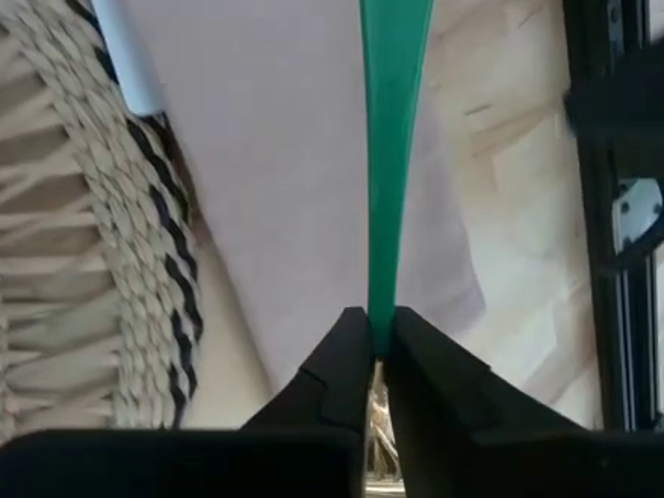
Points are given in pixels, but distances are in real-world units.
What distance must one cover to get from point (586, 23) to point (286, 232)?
0.248 meters

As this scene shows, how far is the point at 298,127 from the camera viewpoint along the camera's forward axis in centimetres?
19.6

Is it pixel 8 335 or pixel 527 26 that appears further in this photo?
pixel 527 26

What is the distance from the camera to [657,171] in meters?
0.325

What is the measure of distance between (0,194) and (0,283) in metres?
0.027

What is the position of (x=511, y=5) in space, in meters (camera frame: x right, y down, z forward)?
(0.103, -0.140, 0.278)

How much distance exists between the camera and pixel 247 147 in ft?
0.600

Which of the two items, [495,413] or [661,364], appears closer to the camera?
[495,413]

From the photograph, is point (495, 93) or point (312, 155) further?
point (495, 93)

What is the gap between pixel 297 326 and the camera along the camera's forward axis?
8.29 inches

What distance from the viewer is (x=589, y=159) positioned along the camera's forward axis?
353mm

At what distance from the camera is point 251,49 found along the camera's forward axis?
0.178m

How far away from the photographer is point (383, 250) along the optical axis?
8.9cm

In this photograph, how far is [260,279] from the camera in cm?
19.6

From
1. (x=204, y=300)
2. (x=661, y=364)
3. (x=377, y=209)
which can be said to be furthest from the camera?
(x=661, y=364)

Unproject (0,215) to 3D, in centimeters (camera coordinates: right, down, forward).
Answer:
(-9.9, -1.0, 14.4)

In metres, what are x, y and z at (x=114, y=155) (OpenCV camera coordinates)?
(-0.072, -0.031, 0.159)

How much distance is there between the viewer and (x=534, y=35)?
29.6cm

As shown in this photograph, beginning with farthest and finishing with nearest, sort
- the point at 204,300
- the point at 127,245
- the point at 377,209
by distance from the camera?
the point at 204,300 → the point at 127,245 → the point at 377,209

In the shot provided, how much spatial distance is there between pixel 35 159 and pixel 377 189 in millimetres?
117

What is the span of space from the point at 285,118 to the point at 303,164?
0.020 m

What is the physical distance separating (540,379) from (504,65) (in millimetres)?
238

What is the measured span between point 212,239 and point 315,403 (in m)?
0.136
